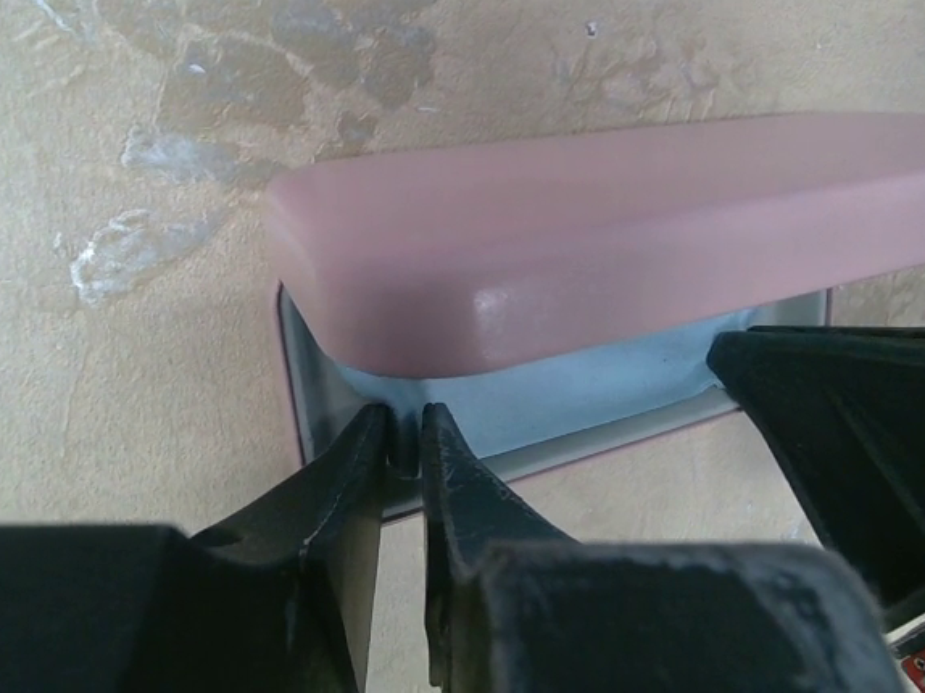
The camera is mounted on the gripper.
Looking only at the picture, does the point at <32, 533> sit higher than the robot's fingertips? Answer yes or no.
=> No.
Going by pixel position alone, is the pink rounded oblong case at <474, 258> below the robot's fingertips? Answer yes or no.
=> No.
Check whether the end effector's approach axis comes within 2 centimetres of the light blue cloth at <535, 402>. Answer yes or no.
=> No.
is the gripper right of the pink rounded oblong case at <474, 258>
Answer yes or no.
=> No.
